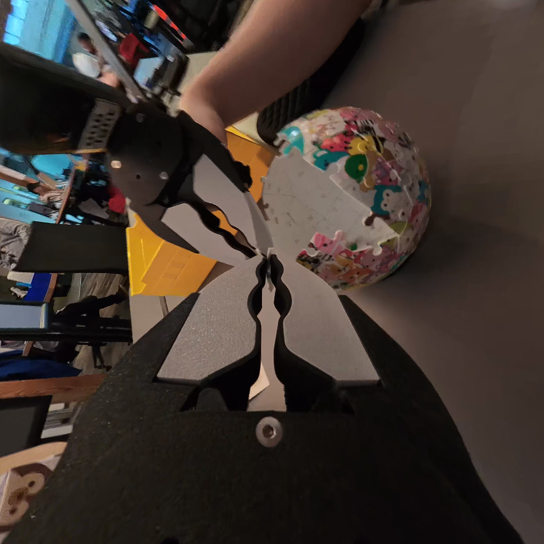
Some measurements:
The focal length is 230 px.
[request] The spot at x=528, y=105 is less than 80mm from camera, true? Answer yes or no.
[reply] no
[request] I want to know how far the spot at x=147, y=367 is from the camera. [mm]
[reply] It's about 66mm away.
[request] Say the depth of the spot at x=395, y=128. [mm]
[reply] It's about 128mm away.
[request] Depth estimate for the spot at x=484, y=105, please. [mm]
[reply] Roughly 185mm from the viewpoint.
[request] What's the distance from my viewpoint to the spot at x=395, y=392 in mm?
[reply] About 61mm from the camera.
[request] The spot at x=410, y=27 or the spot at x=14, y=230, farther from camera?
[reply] My answer is the spot at x=14, y=230.
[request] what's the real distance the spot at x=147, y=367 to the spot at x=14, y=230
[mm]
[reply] Roughly 3476mm in a straight line.
